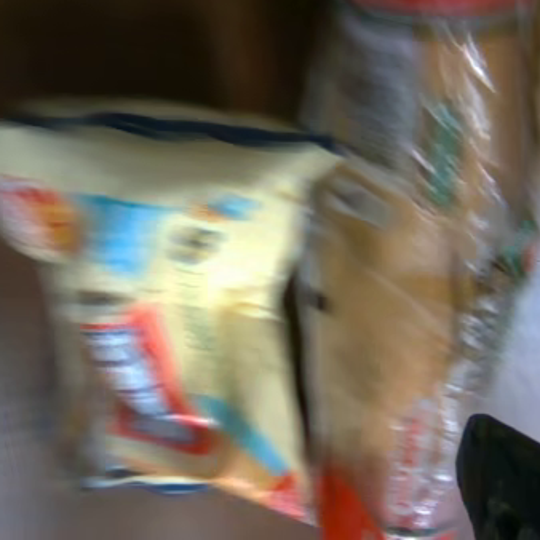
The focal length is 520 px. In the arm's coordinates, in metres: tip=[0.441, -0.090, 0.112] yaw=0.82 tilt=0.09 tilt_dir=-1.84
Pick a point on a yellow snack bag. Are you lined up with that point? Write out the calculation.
Yellow snack bag: at (160, 285)
Going straight down, the gripper lands at: (230, 201)
Error right in the image ≈ -0.019 m
Error up in the image ≈ -0.009 m
Image right, in the arm's axes = (cos(yaw), sin(yaw)) = (cos(0.82), sin(0.82)) = (0.682, 0.731)
Image up, in the arm's axes = (-sin(yaw), cos(yaw)) = (-0.731, 0.682)
Move = error right · image right + error up · image up = -0.019 · (0.682, 0.731) + (-0.009) · (-0.731, 0.682) = (-0.006, -0.020) m
New position = tip + move = (0.441, -0.090) + (-0.006, -0.020) = (0.435, -0.110) m
Length of the move = √((-0.006)² + (-0.020)²) = 0.021 m
Lined up (within 0.02 m)? 0.021 ≥ 0.02, so no
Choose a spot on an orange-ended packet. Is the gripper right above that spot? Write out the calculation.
Orange-ended packet: at (432, 253)
Going straight down, the gripper lands at: (230, 201)
Error right in the image ≈ 0.056 m
Error up in the image ≈ 0.011 m (as if seen from straight overhead; perspective puts the point's pixel below the landing spot)
Image right, in the arm's axes = (cos(yaw), sin(yaw)) = (cos(0.82), sin(0.82)) = (0.682, 0.731)
Image up, in the arm's axes = (-sin(yaw), cos(yaw)) = (-0.731, 0.682)
Move = error right · image right + error up · image up = 0.056 · (0.682, 0.731) + 0.011 · (-0.731, 0.682) = (0.030, 0.048) m
New position = tip + move = (0.441, -0.090) + (0.030, 0.048) = (0.471, -0.042) m
Length of the move = √(0.030² + 0.048²) = 0.057 m
Lined up (within 0.02 m)? 0.057 ≥ 0.02, so no
